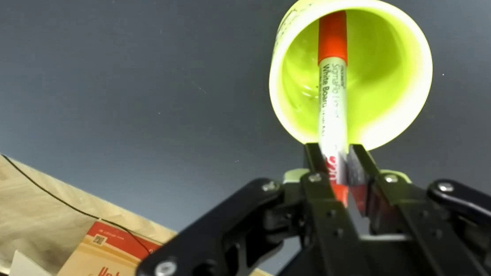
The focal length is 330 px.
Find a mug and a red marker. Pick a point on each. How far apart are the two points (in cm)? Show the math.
Mug: pixel (420, 79), depth ≈ 17.5 cm
Red marker: pixel (333, 96), depth ≈ 18.2 cm
Difference in the image plane ≈ 4.6 cm
Depth difference = 18.2 - 17.5 = 0.7 cm
Distance = √(difference in the image plane² + depth difference²) = √(4.6² + 0.7²) = 4.7 cm
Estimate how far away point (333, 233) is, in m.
0.089
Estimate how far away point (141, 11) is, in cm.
24.9
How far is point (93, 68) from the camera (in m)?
0.271
